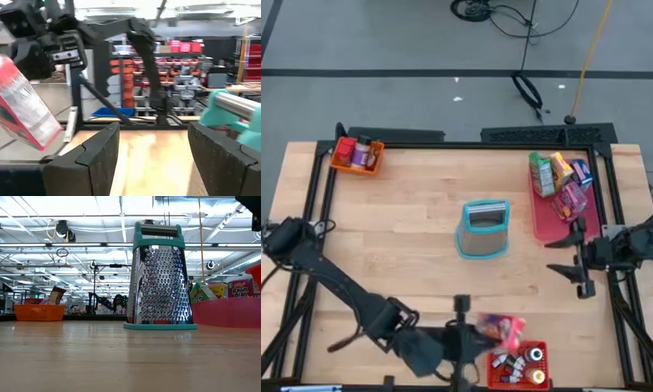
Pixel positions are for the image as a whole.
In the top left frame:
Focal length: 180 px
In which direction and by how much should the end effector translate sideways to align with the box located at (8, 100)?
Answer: left: 15.1 cm
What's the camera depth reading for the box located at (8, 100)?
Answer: 19.0 cm
